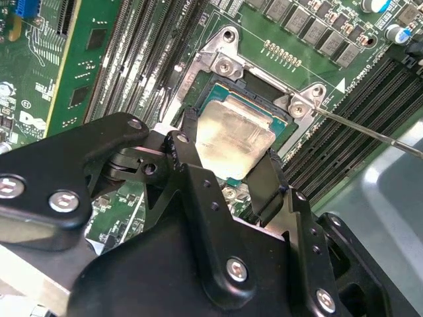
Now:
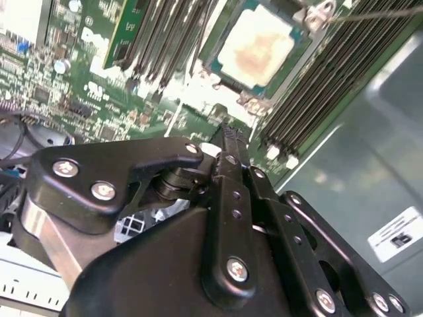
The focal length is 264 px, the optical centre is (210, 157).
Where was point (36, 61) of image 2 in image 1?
out of view
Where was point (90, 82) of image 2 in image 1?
hidden
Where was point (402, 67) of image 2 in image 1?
[406, 159]
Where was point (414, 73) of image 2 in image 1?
[421, 174]
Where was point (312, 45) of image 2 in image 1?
[298, 131]
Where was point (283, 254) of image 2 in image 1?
on the gripper
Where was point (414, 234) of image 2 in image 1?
out of view
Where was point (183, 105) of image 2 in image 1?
hidden
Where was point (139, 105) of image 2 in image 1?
hidden
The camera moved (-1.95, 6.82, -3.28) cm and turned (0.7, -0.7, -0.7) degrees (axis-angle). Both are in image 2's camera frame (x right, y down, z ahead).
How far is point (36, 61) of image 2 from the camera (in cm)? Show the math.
In image 1: out of view, so can't triangulate
Estimated depth ≈ 19.6 cm
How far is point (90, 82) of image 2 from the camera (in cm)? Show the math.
In image 1: hidden, so can't triangulate
Estimated depth ≈ 20.5 cm
